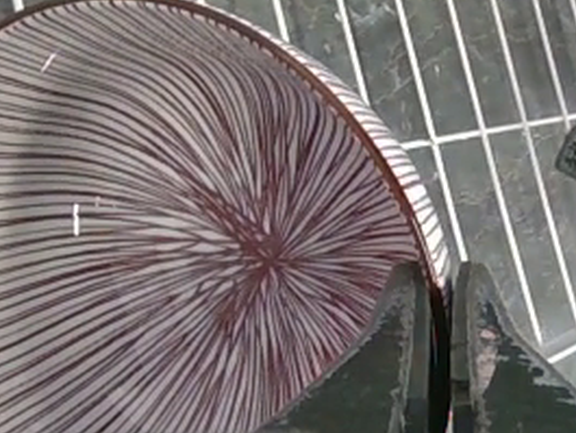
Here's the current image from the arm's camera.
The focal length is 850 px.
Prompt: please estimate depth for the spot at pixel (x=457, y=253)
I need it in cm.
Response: about 35.5 cm

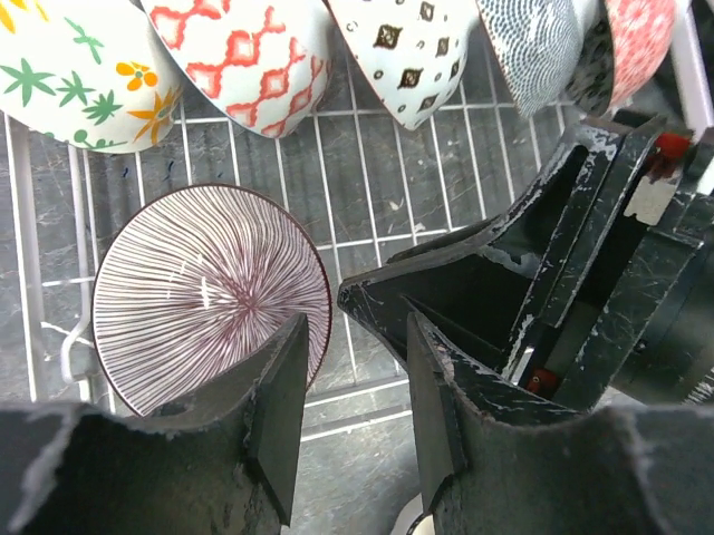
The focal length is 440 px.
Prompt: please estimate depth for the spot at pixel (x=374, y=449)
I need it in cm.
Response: about 30.1 cm

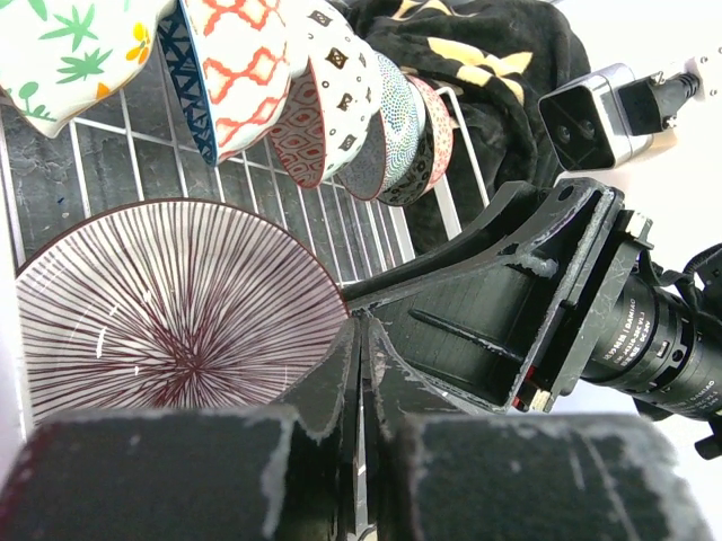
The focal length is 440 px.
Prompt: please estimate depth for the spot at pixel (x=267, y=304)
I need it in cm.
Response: about 18.1 cm

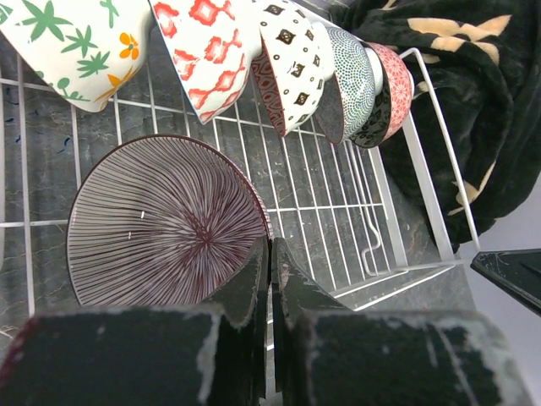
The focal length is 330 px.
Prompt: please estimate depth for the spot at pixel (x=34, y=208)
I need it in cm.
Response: about 21.3 cm

